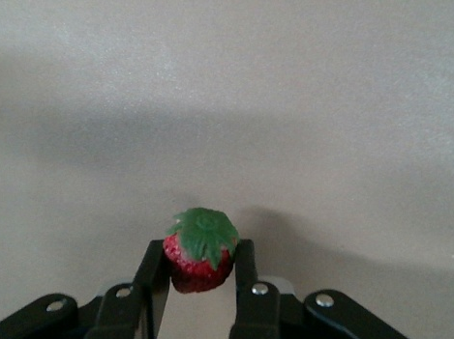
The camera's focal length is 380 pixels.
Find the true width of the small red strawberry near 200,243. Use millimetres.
28 mm
